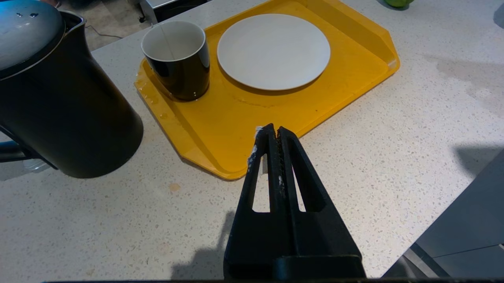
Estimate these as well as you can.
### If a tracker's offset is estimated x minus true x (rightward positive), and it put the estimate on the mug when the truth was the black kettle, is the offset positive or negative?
Positive

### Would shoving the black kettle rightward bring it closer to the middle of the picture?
Yes

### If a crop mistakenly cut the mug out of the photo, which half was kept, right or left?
Right

